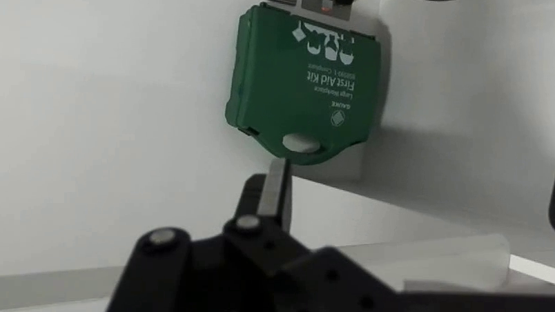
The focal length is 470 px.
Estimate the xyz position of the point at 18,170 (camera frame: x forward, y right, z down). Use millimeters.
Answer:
(864, -449, 23)

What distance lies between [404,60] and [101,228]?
2.497ft

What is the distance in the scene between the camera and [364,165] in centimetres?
122.0

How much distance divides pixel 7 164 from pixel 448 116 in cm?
84.6

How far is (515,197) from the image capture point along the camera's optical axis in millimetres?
842

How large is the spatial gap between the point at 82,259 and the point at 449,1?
920mm

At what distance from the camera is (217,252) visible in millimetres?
120

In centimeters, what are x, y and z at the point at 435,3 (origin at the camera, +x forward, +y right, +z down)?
(104.0, 36.2, -34.9)

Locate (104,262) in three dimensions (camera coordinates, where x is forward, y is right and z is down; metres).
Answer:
(0.948, -0.330, 0.204)

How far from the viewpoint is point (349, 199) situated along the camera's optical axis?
811mm

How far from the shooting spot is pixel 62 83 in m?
0.88

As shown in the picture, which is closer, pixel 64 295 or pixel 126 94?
pixel 64 295

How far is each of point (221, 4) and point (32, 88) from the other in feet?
1.31

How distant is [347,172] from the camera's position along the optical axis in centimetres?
121.5

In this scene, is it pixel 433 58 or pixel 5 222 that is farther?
pixel 433 58

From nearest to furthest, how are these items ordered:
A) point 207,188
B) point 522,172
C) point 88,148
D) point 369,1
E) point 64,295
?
point 64,295
point 522,172
point 88,148
point 207,188
point 369,1

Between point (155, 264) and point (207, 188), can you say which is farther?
point (207, 188)

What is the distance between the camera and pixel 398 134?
111.6 cm

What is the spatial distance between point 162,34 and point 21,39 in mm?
242

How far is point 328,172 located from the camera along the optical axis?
118.8cm

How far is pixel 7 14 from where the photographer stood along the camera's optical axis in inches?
32.62

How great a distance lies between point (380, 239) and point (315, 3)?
0.63 metres

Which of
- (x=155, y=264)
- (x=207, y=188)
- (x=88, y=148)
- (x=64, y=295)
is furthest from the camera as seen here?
(x=207, y=188)
